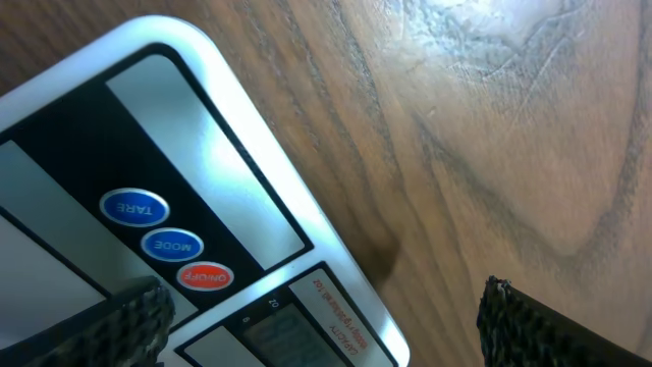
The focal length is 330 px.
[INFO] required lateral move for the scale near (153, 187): Left
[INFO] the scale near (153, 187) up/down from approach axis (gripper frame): Up by 35 millimeters
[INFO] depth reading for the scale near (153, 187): 83 millimeters
